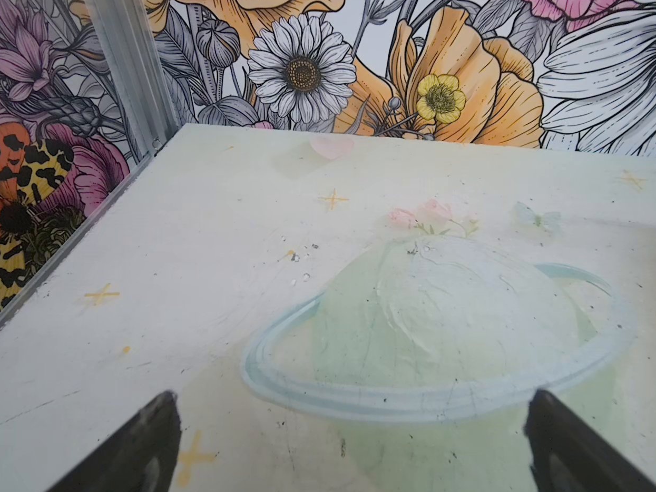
What's the straight distance from the spot at (440, 392) over to the spot at (588, 157)? Give it in cm.
35.6 centimeters

For my depth test, please say which of the spot at (92, 145) and the spot at (5, 41) is the farther object.
the spot at (92, 145)

Estimate how far from the lens the spot at (336, 51) is. Give it in cm.
39.1 centimeters

